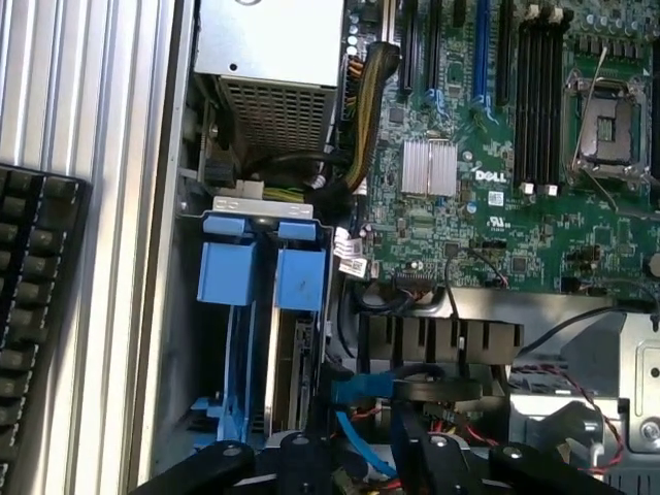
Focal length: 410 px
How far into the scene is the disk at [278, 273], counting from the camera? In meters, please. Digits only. 0.176
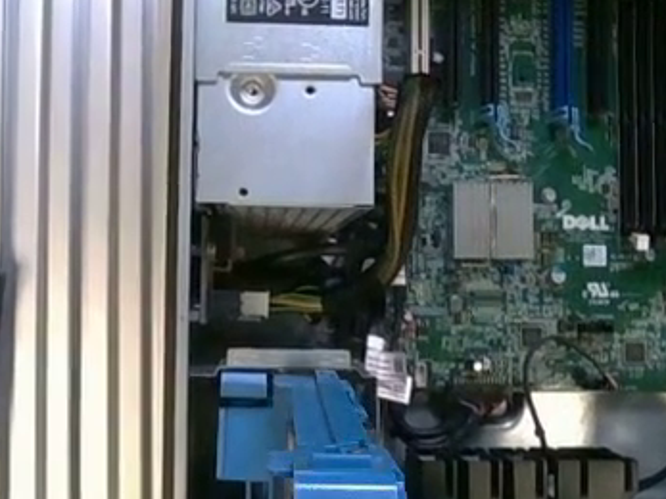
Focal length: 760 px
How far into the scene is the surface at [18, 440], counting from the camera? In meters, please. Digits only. 0.406
